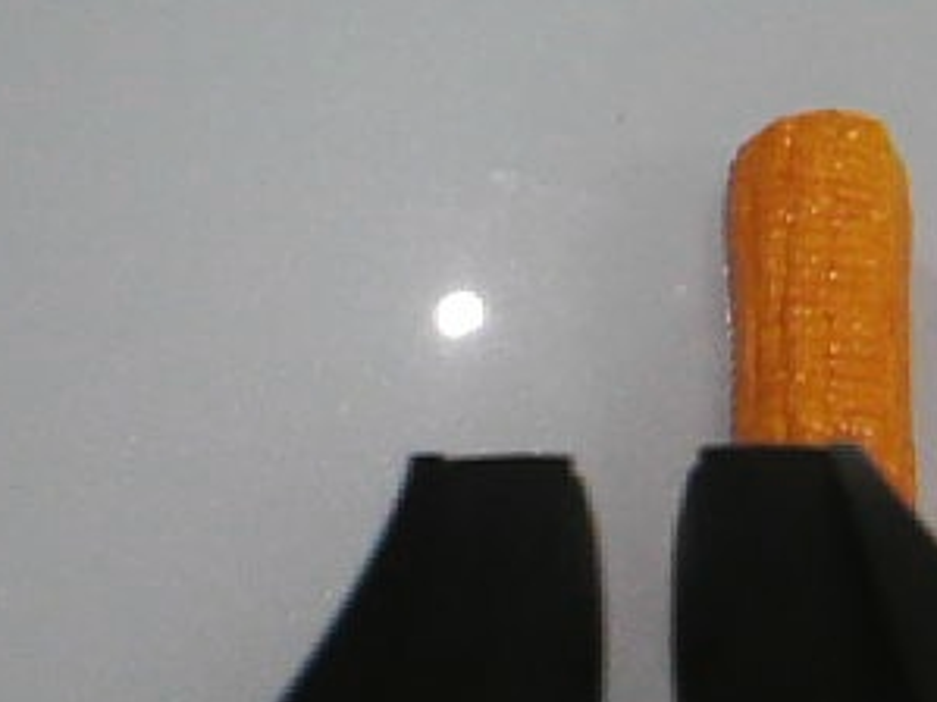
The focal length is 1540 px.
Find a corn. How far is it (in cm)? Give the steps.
Pixel: (828, 274)
Opposite edges: (729, 310), (911, 307)
Size in pixels = sqrt((911 - 729)**2 + (310 - 307)**2) = 182 px
Actual size ~ 4.0 cm
Distance = focal length * actual size / size in pixels = 1540 * 4.0 / 182 = 33.8 cm
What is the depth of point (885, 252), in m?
0.34
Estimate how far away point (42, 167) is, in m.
0.44
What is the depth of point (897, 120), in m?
0.41
